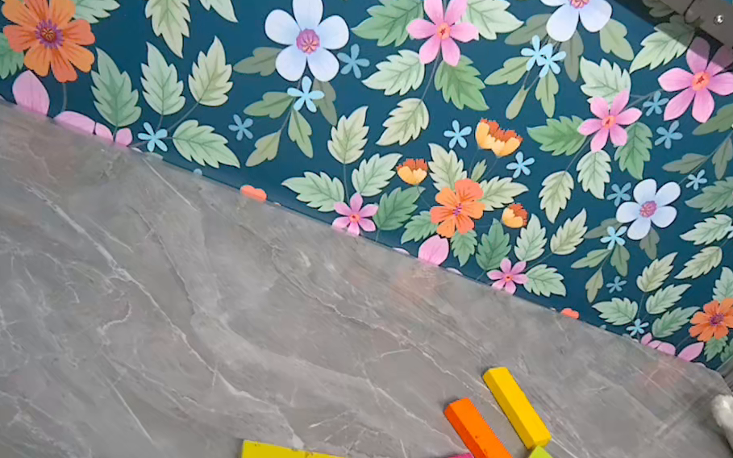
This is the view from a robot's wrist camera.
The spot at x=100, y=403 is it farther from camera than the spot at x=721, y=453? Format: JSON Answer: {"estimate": false}
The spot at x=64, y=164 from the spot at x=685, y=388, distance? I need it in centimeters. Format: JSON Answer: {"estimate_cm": 84.9}
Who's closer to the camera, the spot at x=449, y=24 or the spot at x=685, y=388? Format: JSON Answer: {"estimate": "spot at x=449, y=24"}
